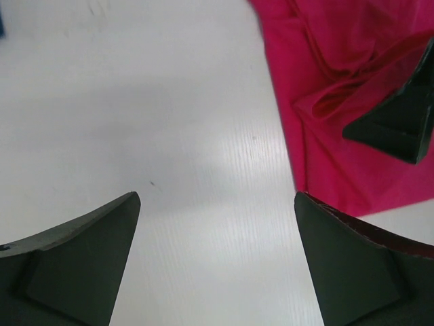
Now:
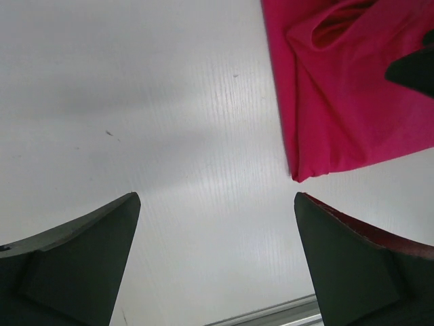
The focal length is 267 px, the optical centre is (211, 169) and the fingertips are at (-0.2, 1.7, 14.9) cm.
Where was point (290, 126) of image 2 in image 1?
[300, 174]
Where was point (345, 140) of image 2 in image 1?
[350, 189]
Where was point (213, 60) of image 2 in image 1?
[235, 125]
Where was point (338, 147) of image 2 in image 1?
[345, 196]
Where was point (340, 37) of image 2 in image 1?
[336, 109]
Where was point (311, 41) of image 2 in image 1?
[312, 113]
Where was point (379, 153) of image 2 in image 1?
[381, 202]
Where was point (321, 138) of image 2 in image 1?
[328, 188]
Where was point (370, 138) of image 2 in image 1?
[373, 188]
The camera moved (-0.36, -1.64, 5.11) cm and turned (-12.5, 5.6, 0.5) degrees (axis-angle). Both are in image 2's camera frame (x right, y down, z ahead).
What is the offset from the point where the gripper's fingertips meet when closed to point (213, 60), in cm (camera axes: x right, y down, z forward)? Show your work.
In image 1: (235, 125)
Lens distortion: small
Without the rotation = (235, 125) rotated by (12.5, -5.6, -0.5) degrees = (209, 62)
Disparity in x = 209 - 213 = -4 px, too small to triangulate
Estimated depth ≈ 25.2 cm
Right of the camera = (x - centre x) * depth / focal length = (213 - 211) * 25.2 / 267 = 0.2 cm
Down from the camera = (y - centre y) * depth / focal length = (60 - 169) * 25.2 / 267 = -10.3 cm
From the fingertips = (right, down, depth) - fingertips = (0.2, -10.3, 25.2) - (-0.2, 1.7, 14.9) = (0.4, -12.0, 10.3) cm
Would the fingertips close on that exact spot? no
